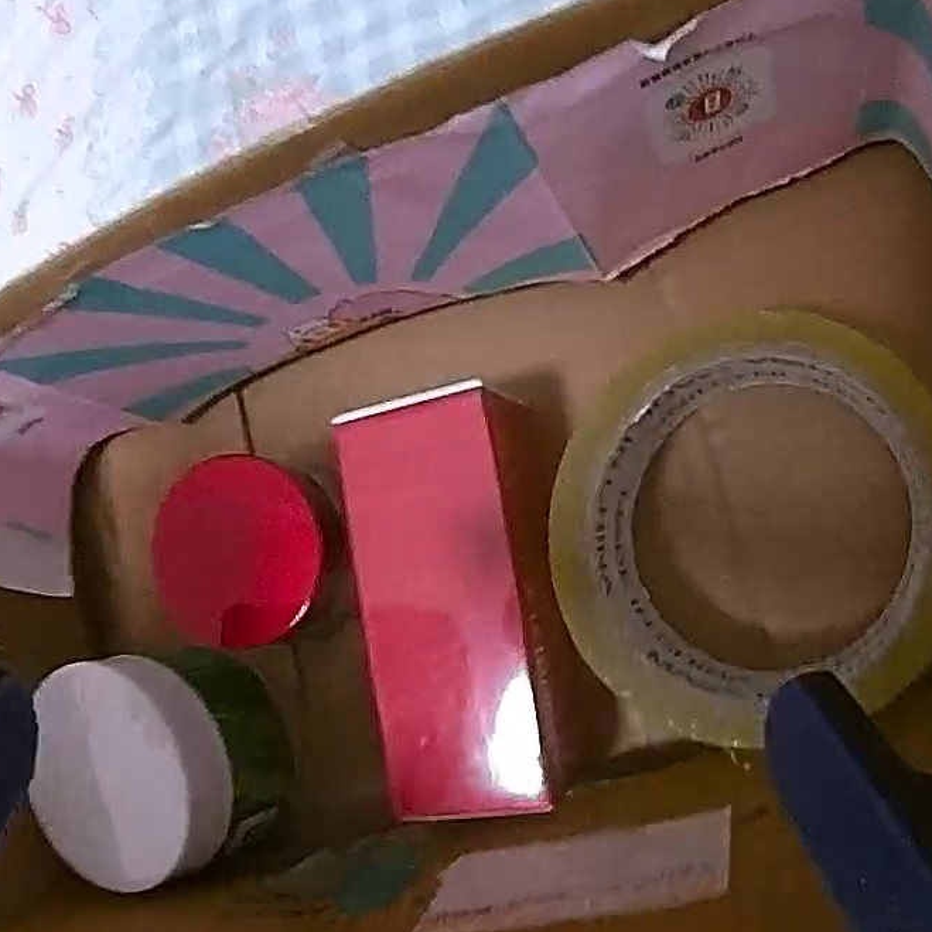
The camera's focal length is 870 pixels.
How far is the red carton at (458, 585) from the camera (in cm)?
20.8
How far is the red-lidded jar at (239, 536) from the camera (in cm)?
22.9
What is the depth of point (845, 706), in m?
0.089
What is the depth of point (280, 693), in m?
0.253
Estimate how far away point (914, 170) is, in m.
0.194
